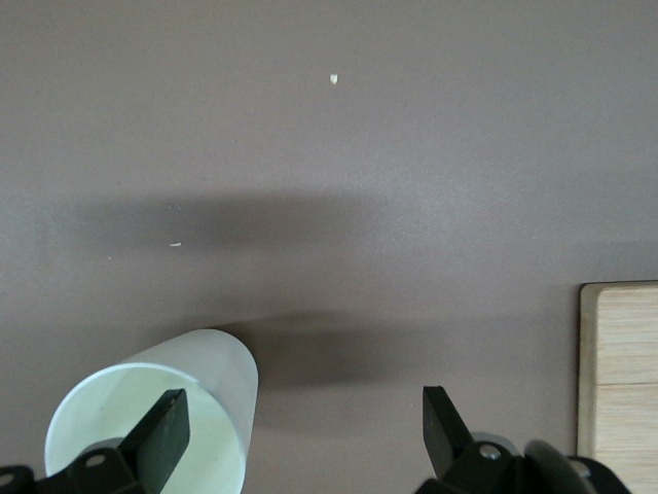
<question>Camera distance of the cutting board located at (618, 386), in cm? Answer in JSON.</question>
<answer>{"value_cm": 21}</answer>
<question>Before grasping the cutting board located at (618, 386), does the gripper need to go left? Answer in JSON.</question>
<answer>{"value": false}</answer>
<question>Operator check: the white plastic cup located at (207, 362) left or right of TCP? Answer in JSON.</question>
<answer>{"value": "left"}</answer>
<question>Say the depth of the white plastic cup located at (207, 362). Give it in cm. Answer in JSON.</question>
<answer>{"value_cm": 17}</answer>
